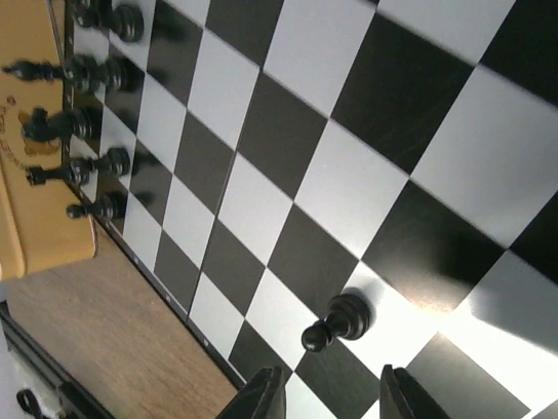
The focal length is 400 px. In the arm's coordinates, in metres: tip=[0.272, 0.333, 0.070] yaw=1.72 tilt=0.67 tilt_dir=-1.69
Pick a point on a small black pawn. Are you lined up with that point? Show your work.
Small black pawn: pixel (349, 318)
Going straight down, the gripper lands at: (406, 331)
Gap right in the image ≈ -0.017 m
Gap up in the image ≈ 0.003 m
Image right, in the arm's axes = (cos(yaw), sin(yaw)) = (cos(1.72), sin(1.72)) = (-0.149, 0.989)
Image up, in the arm's axes = (-sin(yaw), cos(yaw)) = (-0.989, -0.149)
Move = gap right * image right + gap up * image up = -0.017 * (-0.149, 0.989) + 0.003 * (-0.989, -0.149) = (0.000, -0.017) m
Target = tip + move = (0.272, 0.333) + (0.000, -0.017) = (0.272, 0.316) m
Distance to move = sqrt(0.000^2 + (-0.017)^2) = 0.017 m
Lined up (within 0.02 m)? 0.017 < 0.02, so yes
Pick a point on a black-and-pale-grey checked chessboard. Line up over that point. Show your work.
Black-and-pale-grey checked chessboard: pixel (444, 158)
Going straight down, the gripper lands at: (406, 331)
Gap right in the image ≈ 0.009 m
Gap up in the image ≈ 0.053 m
Image right, in the arm's axes = (cos(yaw), sin(yaw)) = (cos(1.72), sin(1.72)) = (-0.149, 0.989)
Image up, in the arm's axes = (-sin(yaw), cos(yaw)) = (-0.989, -0.149)
Move = gap right * image right + gap up * image up = 0.009 * (-0.149, 0.989) + 0.053 * (-0.989, -0.149) = (-0.054, 0.001) m
Target = tip + move = (0.272, 0.333) + (-0.054, 0.001) = (0.218, 0.334) m
Distance to move = sqrt((-0.054)^2 + 0.001^2) = 0.054 m
Lined up already (within 0.02 m)? 0.054 >= 0.02, so no
